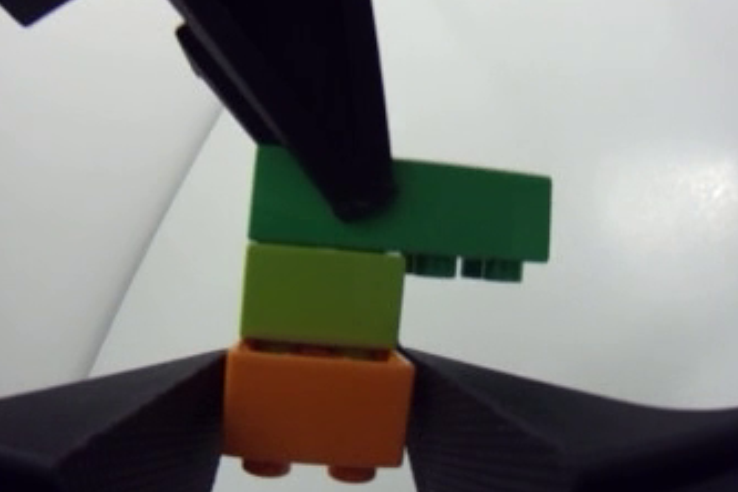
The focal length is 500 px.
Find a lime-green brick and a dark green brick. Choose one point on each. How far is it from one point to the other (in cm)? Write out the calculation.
Lime-green brick: pixel (322, 295), depth ≈ 9.4 cm
Dark green brick: pixel (470, 211), depth ≈ 9.5 cm
Offset in the image plane ≈ 3.3 cm
Depth offset = 9.5 − 9.4 = 0.1 cm
Straight-line distance = √(offset in the image plane² + depth offset²) = √(3.3² + 0.1²) = 3.3 cm
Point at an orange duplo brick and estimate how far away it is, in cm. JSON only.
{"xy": [318, 408], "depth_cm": 8.8}
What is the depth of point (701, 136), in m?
0.216
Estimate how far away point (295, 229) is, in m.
0.095
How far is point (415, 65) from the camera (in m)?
0.474
